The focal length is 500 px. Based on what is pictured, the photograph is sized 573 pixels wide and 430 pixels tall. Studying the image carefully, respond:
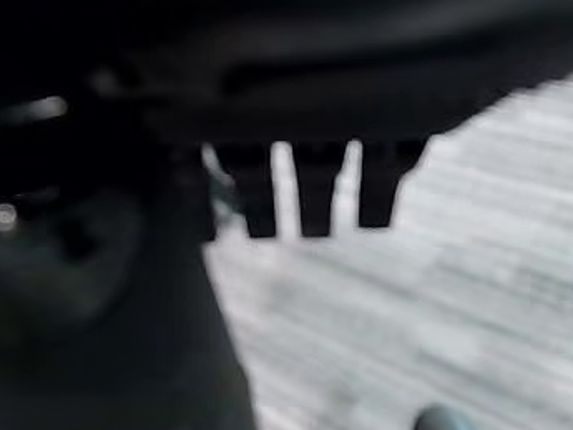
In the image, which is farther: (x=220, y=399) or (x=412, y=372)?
(x=412, y=372)

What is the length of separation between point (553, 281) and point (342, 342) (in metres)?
0.252

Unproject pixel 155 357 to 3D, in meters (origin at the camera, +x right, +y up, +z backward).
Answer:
(-0.019, -0.021, -0.072)

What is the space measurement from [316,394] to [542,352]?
10.39 inches

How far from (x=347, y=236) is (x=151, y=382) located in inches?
23.24

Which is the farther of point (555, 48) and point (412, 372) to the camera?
point (412, 372)

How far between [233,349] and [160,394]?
0.055ft

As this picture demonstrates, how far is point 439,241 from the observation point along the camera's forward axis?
23.62 inches

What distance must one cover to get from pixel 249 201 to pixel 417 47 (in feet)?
0.253

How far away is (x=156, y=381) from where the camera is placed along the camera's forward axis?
0.239ft

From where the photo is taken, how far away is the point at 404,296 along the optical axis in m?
0.598

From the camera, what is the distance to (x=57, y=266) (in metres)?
0.064

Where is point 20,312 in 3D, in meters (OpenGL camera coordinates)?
(-0.033, -0.012, -0.065)

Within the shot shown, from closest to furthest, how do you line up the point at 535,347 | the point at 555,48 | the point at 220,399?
the point at 555,48
the point at 220,399
the point at 535,347

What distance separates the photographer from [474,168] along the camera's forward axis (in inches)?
24.03

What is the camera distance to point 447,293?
1.892 feet

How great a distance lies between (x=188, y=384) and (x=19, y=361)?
0.076ft

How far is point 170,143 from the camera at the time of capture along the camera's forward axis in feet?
0.241

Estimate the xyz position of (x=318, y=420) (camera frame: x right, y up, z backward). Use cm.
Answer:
(3.8, -25.1, -59.7)

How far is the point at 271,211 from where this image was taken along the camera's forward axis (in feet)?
0.438

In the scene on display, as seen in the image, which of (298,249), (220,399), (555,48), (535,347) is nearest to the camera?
(555,48)

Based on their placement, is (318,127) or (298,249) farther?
(298,249)

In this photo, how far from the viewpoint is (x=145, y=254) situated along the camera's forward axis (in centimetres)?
7.1
